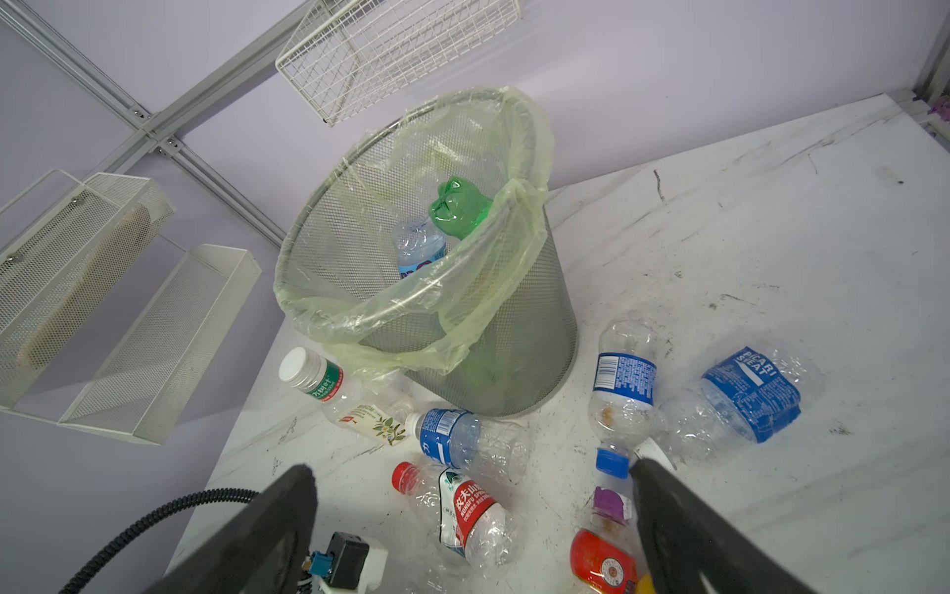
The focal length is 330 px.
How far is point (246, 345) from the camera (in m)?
0.760
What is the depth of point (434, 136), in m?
0.377
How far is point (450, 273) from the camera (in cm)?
20.5
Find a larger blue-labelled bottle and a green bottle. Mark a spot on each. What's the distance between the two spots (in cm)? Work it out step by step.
Larger blue-labelled bottle: pixel (463, 440), depth ≈ 37.7 cm
Green bottle: pixel (460, 209), depth ≈ 38.2 cm
Difference across the image ≈ 24.5 cm
Depth difference = 38.2 - 37.7 = 0.5 cm
Total distance = √(difference across the image² + depth difference²) = √(24.5² + 0.5²) = 24.5 cm
